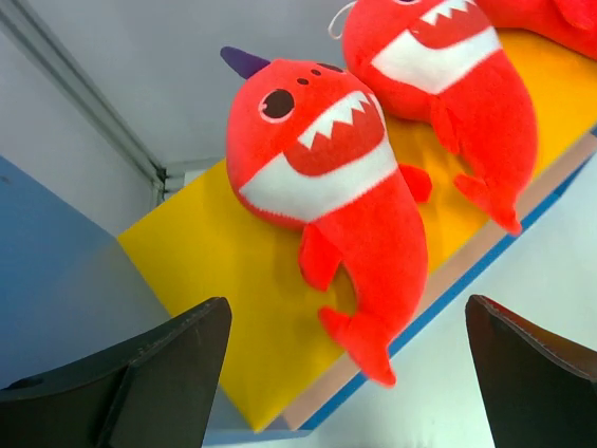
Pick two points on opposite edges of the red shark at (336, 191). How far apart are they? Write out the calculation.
True size ≈ 20.9 cm
Opposite edges: (244, 53), (415, 310)
Apparent size = √((415 − 244)² + (310 − 53)²) = 309 px
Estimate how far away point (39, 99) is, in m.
0.487
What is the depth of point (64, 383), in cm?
7.3
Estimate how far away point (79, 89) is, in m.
0.539
